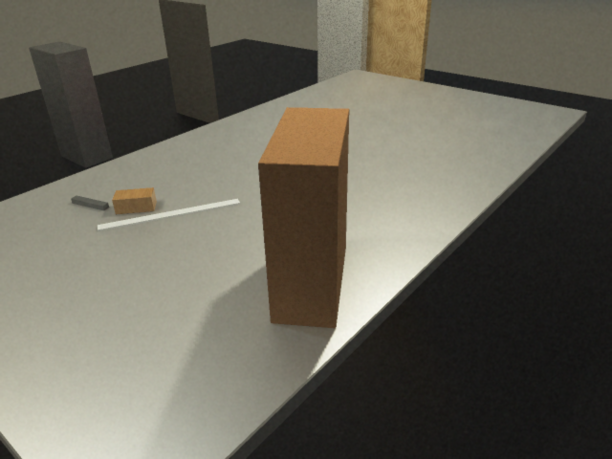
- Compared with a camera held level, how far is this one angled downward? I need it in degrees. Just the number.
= 32
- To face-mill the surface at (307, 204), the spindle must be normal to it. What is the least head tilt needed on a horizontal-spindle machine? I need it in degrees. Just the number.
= 0
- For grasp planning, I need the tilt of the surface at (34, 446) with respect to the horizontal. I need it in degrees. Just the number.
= 0
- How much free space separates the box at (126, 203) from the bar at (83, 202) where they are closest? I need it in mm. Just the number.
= 18
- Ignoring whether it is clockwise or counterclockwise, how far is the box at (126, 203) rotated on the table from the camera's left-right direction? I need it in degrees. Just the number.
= 7
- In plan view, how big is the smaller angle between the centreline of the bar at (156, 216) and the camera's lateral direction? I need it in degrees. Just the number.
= 20
